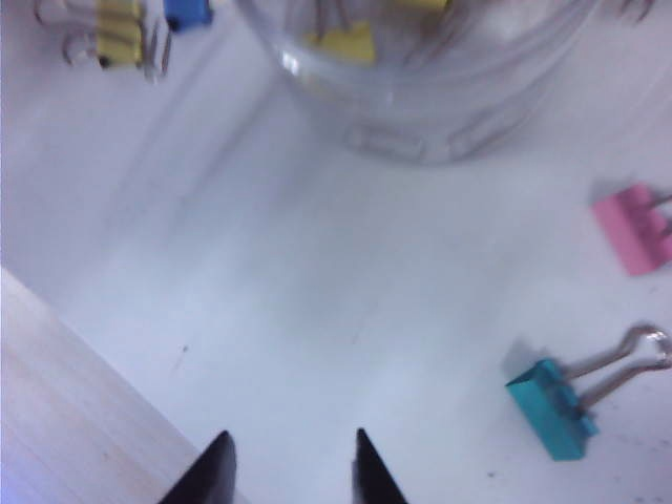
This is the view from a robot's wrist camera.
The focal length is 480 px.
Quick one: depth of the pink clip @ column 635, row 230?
144 mm
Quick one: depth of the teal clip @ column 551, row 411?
137 mm
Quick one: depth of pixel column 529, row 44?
165 mm
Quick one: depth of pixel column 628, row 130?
156 mm
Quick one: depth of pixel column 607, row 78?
159 mm
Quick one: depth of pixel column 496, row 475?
151 mm
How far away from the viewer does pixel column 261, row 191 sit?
174 mm
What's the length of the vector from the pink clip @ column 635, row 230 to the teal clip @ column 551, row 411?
60 mm
